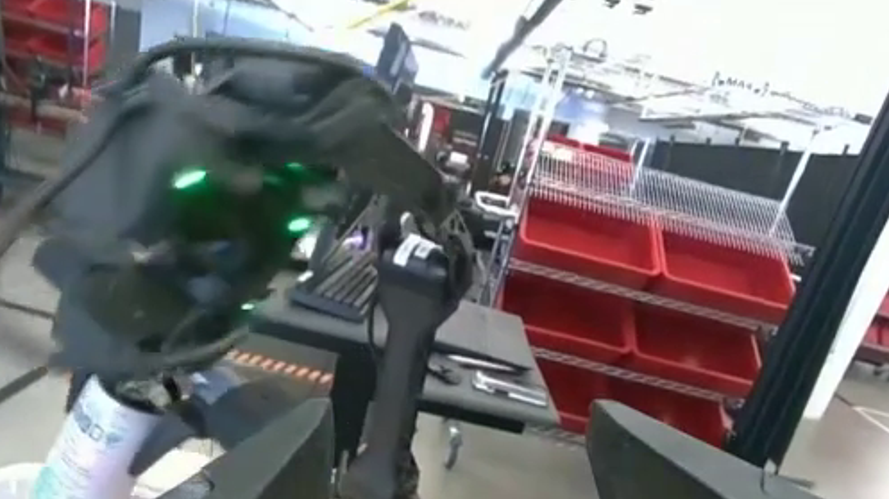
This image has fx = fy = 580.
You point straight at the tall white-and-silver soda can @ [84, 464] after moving 210 mm left and 146 mm down.
